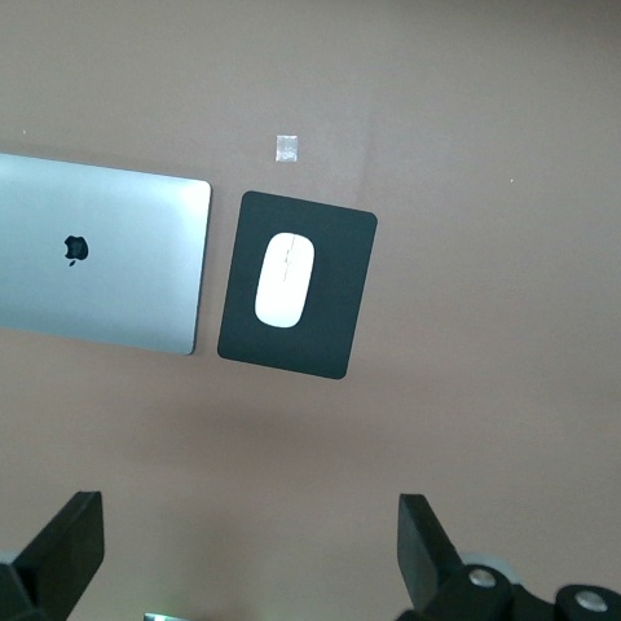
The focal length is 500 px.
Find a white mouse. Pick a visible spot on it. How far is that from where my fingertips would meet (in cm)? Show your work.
Where the fingertips would meet: at (252, 505), depth ≈ 16.4 cm
White mouse: at (289, 255), depth ≈ 60.3 cm
Forward = object depth - fingertip depth = 60.3 - 16.4 = 43.9 cm
Right of the fingertips ≈ 1.7 cm
Down from the fingertips ≈ -13.5 cm
Total distance = sqrt(forward^2 + right^2 + down^2) = sqrt(43.9^2 + 1.7^2 + (-13.5)^2) = 46.0 cm
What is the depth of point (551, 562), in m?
0.655
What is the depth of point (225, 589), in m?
0.678
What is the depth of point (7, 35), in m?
0.576
